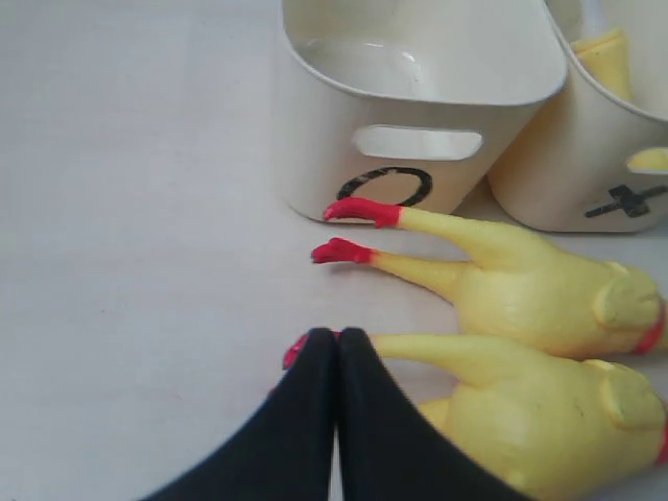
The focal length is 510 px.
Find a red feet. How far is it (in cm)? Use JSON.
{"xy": [383, 214], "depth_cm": 31.5}
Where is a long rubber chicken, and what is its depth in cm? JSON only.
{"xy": [527, 291], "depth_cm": 29.5}
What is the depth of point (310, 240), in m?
0.387
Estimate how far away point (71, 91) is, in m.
0.428
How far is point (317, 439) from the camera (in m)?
0.073
